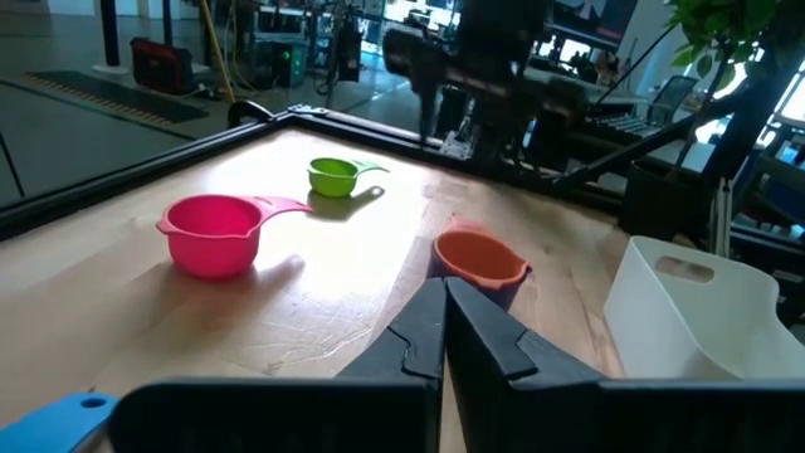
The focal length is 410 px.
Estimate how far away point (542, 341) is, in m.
0.071
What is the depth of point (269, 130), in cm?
72.9
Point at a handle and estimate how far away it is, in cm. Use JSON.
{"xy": [54, 428], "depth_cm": 19.4}
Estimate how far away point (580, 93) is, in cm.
34.3
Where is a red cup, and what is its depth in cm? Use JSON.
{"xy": [210, 224], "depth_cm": 36.1}
